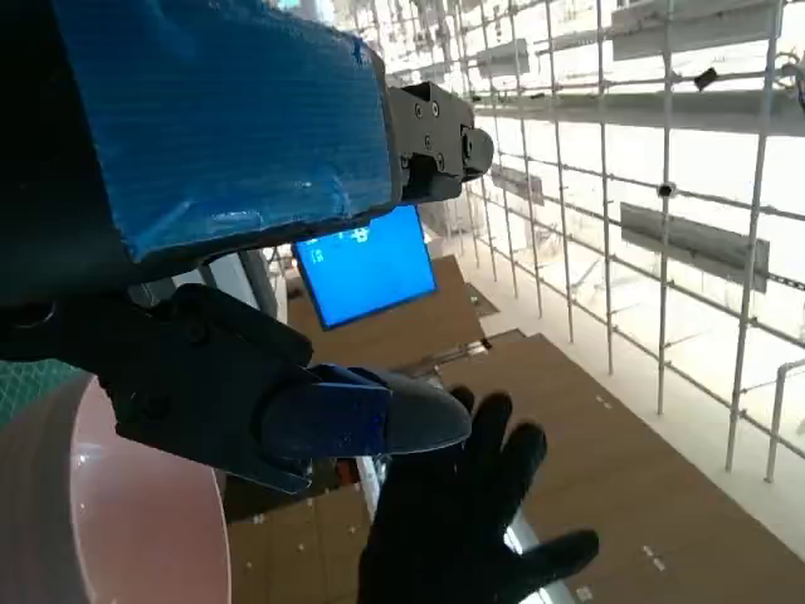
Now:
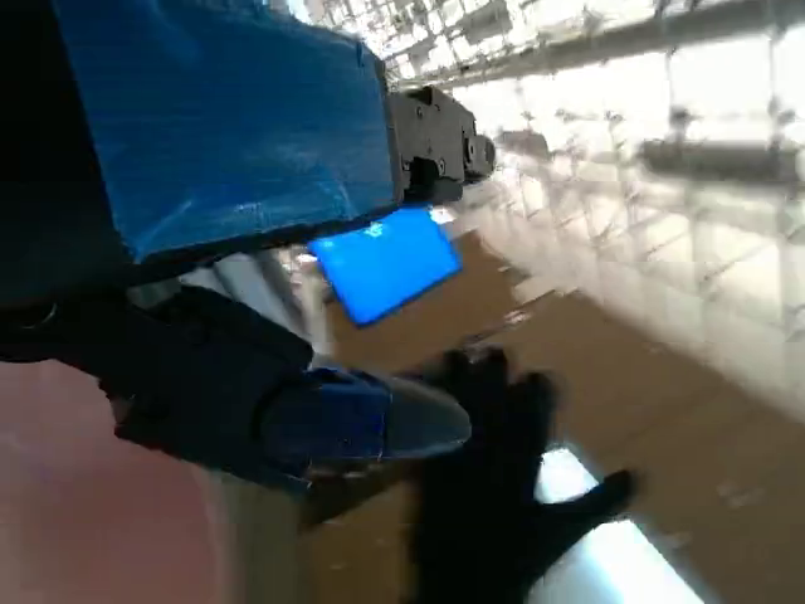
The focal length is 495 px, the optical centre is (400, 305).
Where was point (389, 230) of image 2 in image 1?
[374, 237]
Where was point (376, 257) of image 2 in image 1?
[358, 264]
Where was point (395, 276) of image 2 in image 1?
[373, 286]
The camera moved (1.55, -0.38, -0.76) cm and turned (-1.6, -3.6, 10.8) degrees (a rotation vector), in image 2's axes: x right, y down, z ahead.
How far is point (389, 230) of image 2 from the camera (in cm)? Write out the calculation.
In image 1: (374, 237)
Lens distortion: small
With the camera's turn undone = (374, 237) rotated by (1.6, 3.6, -10.8) degrees = (391, 226)
Shift in y = 226 - 230 = -4 px, too small to triangulate
Estimated depth: about 142.1 cm
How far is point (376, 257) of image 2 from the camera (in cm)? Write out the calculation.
In image 1: (358, 264)
Lens distortion: small
With the camera's turn undone = (358, 264) rotated by (1.6, 3.6, -10.8) degrees = (381, 256)
Shift in x = 381 - 376 = 5 px, too small to triangulate
Estimated depth: about 142.6 cm
